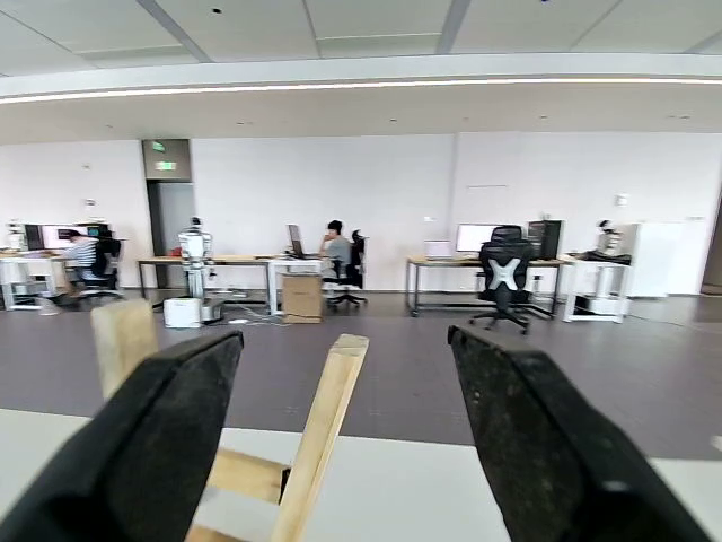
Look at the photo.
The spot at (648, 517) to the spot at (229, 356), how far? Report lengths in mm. 89
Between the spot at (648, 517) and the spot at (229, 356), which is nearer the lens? spot at (648, 517)
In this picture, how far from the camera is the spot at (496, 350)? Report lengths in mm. 75
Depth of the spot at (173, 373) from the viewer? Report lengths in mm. 68
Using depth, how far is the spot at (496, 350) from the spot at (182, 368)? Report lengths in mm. 66
